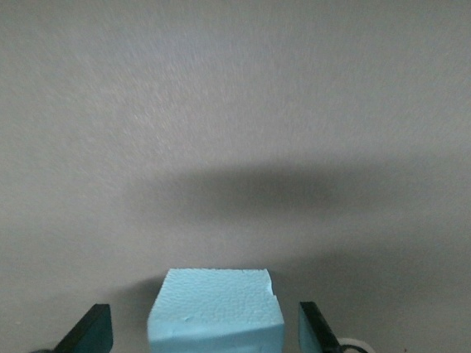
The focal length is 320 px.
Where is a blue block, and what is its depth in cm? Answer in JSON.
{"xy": [216, 319], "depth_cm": 13.6}
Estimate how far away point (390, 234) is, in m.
0.18
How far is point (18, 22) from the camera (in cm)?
16.5
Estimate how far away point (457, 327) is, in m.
0.19
